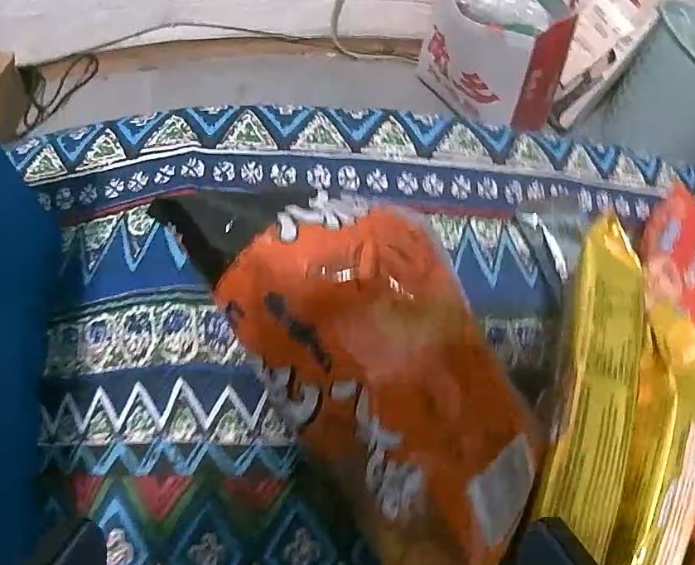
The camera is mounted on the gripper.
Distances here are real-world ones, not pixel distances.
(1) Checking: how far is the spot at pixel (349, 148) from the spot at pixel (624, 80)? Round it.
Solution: Roughly 73 cm in a straight line.
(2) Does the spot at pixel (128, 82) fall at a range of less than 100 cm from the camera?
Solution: Yes.
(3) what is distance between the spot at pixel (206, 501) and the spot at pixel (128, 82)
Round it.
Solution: I'd say 80 cm.
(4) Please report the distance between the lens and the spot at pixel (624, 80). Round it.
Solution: The camera is 73 cm from the spot at pixel (624, 80).
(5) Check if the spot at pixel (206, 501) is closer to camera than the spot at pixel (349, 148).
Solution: Yes.
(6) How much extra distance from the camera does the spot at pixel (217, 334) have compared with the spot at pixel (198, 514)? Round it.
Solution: The spot at pixel (217, 334) is farther by 3 cm.
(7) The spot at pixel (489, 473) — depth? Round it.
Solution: 13 cm or so.
